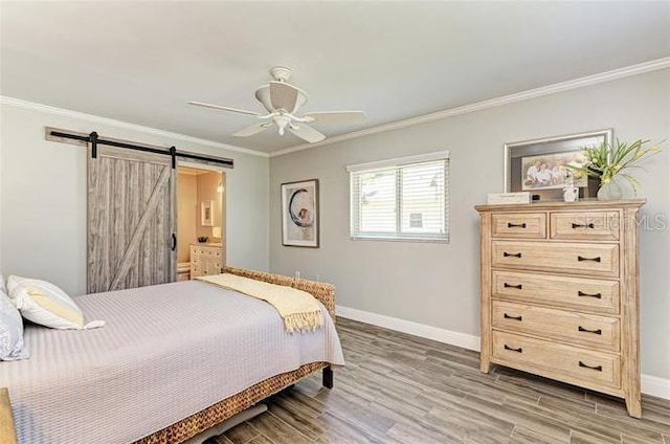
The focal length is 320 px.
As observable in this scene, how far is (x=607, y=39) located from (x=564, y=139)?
850 millimetres

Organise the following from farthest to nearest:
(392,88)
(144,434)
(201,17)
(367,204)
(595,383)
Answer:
(367,204), (392,88), (595,383), (201,17), (144,434)

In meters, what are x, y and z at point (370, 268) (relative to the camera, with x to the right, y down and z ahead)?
(0.45, 0.60, 4.14)

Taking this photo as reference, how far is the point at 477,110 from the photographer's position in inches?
128

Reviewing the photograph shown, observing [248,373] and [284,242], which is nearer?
[248,373]

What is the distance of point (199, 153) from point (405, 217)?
9.94 feet

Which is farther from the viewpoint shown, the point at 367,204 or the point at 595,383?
the point at 367,204

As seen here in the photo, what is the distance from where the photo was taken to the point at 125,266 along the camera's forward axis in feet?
12.6

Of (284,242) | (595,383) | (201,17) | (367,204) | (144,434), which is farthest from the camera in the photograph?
(284,242)

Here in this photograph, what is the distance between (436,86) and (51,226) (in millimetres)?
4115

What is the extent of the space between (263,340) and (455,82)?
255 cm

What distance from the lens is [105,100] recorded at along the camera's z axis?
10.3 ft

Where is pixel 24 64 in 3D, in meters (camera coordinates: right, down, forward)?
(-2.37, -1.20, 2.44)

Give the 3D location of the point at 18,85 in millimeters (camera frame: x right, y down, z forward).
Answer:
(-2783, -1200, 2812)

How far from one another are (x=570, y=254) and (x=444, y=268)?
126 centimetres

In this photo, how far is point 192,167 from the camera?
14.9 ft

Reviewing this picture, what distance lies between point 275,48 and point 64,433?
2.34 meters

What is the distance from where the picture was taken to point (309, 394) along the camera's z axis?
2453mm

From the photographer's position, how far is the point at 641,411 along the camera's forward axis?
7.16 ft

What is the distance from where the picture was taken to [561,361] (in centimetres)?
238

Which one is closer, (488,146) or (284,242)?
(488,146)

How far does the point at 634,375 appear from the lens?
6.94 ft

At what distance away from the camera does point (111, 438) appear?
1.44 m
